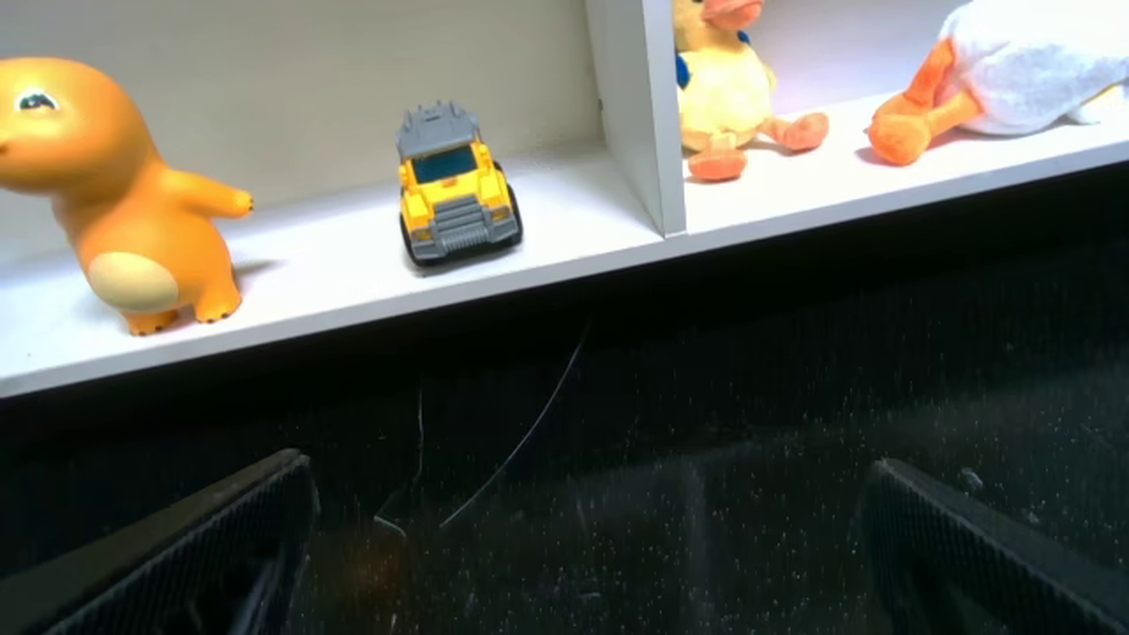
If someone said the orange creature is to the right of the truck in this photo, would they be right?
no

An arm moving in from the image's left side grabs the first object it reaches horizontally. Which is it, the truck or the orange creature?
the orange creature

